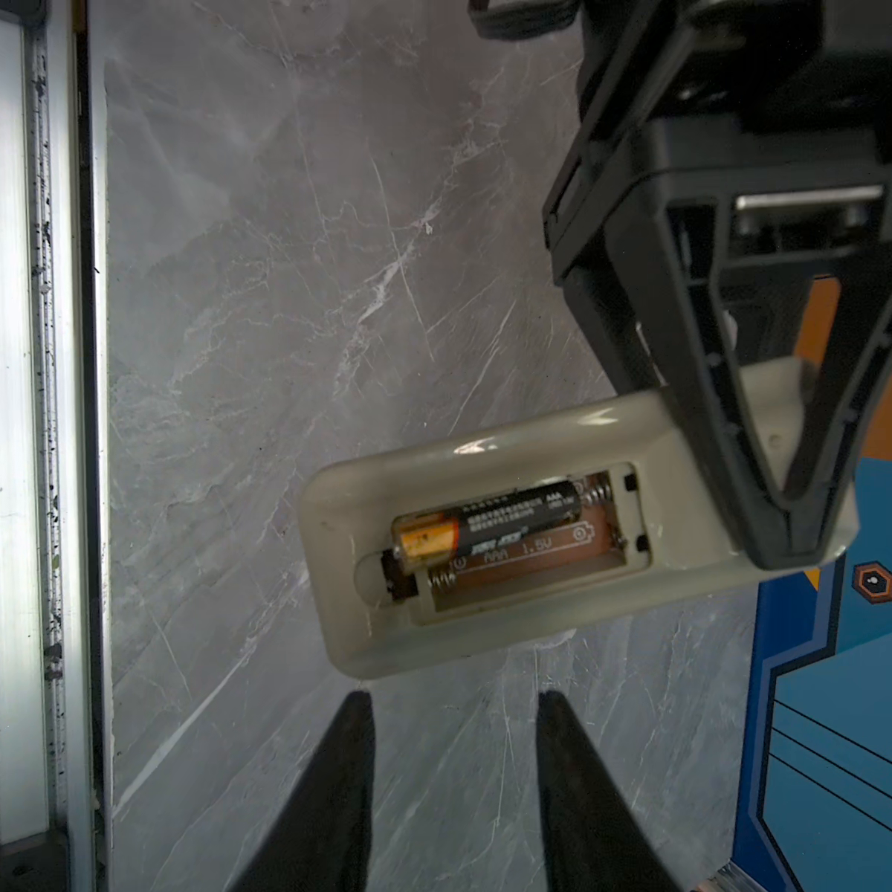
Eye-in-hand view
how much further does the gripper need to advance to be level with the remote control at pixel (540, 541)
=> 0.033 meters
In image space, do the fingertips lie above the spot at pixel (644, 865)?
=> yes
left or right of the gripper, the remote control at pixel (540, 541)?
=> right
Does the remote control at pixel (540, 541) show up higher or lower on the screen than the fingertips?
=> higher
